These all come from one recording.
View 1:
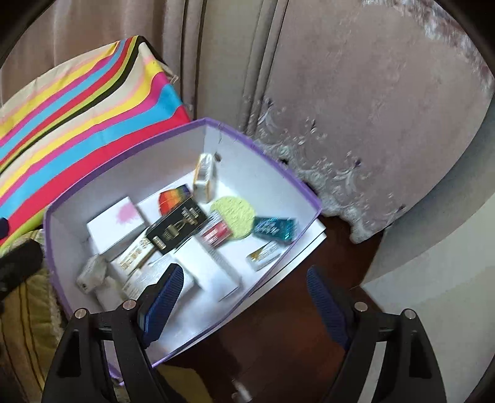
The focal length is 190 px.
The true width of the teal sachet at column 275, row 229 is 33 millimeters.
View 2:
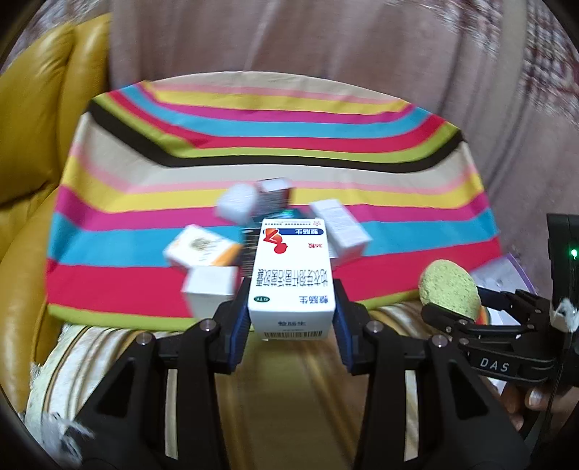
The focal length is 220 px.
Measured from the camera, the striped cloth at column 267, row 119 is 546 millimeters away.
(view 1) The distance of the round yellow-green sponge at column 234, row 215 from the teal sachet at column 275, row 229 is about 77 millimeters.
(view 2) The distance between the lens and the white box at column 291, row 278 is 110 millimeters.
